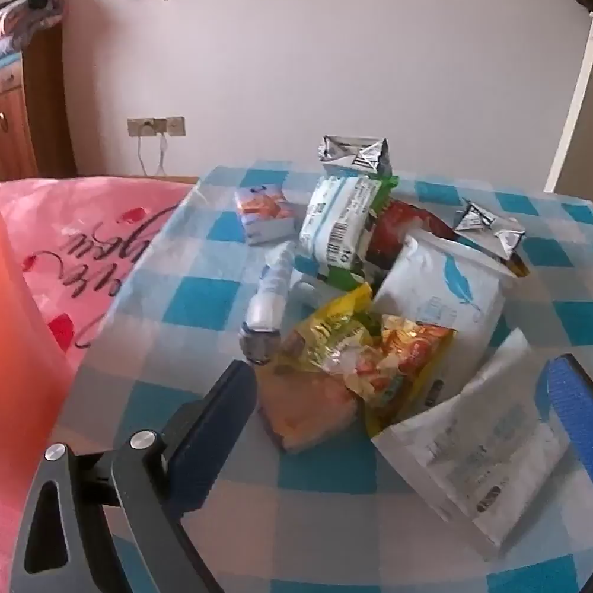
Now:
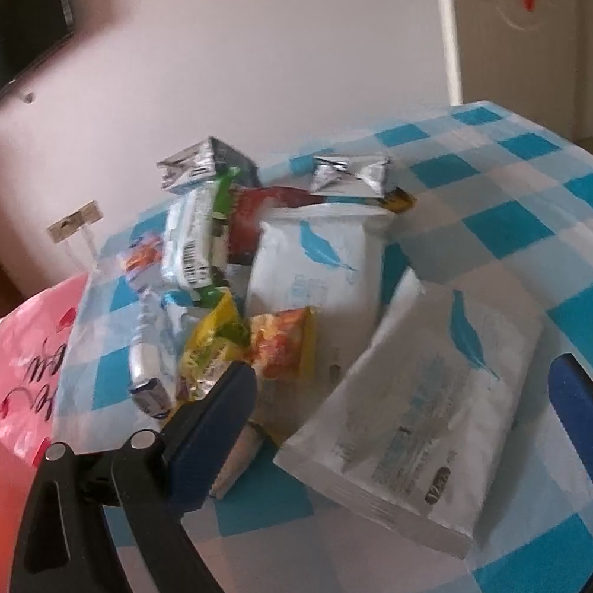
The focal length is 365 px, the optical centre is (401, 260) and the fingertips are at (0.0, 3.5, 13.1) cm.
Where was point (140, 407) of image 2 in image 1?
[243, 345]
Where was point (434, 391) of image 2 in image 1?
[510, 428]
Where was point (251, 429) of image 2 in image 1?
[355, 405]
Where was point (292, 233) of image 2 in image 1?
[437, 259]
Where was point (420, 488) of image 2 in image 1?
[476, 497]
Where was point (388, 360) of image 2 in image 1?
[491, 393]
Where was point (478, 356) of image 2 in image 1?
[545, 413]
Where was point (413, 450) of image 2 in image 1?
[481, 466]
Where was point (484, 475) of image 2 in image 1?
[523, 503]
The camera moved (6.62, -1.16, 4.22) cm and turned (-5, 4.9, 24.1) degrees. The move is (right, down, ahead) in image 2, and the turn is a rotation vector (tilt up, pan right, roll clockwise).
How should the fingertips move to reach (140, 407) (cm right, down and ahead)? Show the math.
In image 1: (243, 345)
Lens distortion: too large to triangulate
Depth by eye ~ 15.9 cm
Right of the camera ~ -15.3 cm
Down from the camera ~ 8.6 cm
From the fingertips = (right, down, depth) - fingertips = (-15.3, 8.6, 15.9) - (0.0, 3.5, 13.1) = (-15.3, 5.1, 2.8) cm
Would closing now pinch that exact spot? no
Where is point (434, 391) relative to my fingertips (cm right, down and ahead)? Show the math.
In image 1: (510, 428)
Lens distortion: too large to triangulate
Depth by eye ~ 16.9 cm
Right of the camera ~ 1.6 cm
Down from the camera ~ 6.4 cm
From the fingertips = (right, down, depth) - fingertips = (1.6, 6.4, 16.9) - (0.0, 3.5, 13.1) = (1.6, 2.9, 3.8) cm
Would closing now pinch that exact spot? no
